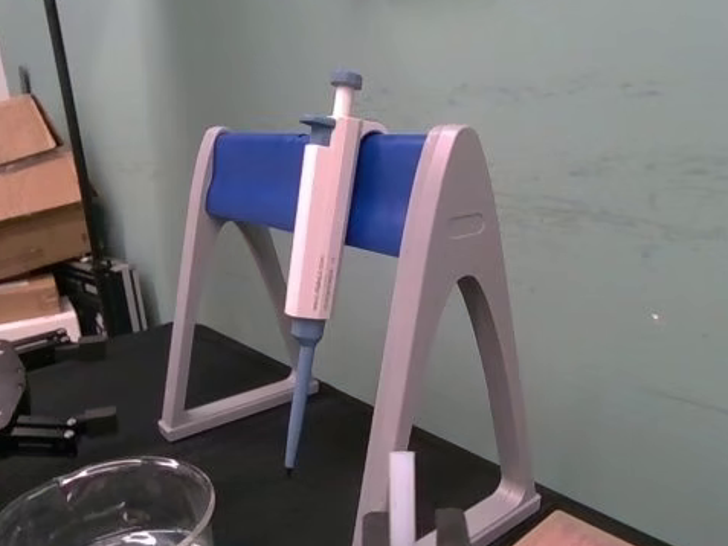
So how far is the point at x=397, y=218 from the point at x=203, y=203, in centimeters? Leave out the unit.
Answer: 24.2
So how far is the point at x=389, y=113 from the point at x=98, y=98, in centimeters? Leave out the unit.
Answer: 111.2
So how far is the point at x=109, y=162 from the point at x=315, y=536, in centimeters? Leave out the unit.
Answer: 153.8
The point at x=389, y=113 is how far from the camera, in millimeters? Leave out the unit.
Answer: 874
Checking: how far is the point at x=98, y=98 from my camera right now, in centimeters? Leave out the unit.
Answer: 165.9
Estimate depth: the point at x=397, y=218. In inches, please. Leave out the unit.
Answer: 13.6
